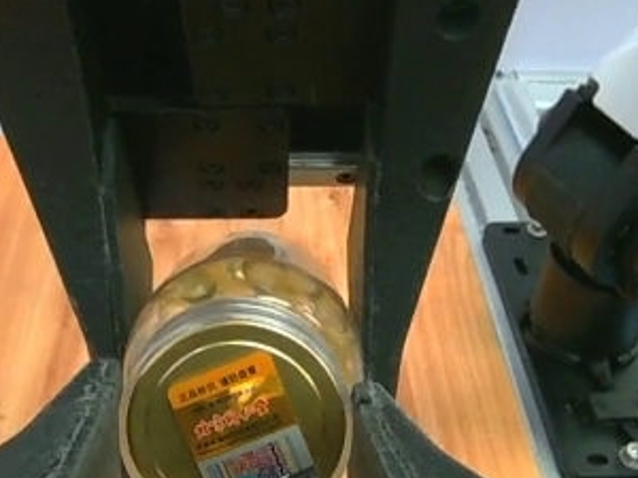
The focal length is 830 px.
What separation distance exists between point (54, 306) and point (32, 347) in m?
0.033

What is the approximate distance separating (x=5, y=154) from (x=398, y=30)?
0.517 metres

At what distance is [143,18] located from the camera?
6.80 inches

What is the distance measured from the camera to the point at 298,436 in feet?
0.460

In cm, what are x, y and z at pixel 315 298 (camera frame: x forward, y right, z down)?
(16.3, -0.1, 1.2)

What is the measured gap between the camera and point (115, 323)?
0.174 m

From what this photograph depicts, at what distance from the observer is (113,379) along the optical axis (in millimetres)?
135

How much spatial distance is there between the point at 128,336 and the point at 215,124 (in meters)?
0.055

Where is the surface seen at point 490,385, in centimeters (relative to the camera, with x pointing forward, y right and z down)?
(47.0, 9.5, 8.3)

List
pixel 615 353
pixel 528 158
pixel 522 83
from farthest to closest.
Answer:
pixel 522 83 → pixel 615 353 → pixel 528 158

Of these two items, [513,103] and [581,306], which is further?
[513,103]

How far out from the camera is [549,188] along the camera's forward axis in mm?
416

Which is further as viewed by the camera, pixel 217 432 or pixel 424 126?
pixel 424 126

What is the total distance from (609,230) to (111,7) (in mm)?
284

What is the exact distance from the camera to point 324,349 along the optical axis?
0.144 metres

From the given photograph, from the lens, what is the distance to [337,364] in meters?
0.145

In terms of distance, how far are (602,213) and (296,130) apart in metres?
0.229

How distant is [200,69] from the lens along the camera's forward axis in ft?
0.570

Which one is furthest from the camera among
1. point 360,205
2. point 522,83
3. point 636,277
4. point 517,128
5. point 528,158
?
point 522,83

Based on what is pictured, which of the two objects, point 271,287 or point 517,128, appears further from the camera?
point 517,128

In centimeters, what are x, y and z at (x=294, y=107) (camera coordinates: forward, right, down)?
(18.5, -0.6, -2.9)

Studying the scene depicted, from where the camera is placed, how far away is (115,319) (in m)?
0.174

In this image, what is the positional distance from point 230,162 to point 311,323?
0.069 m
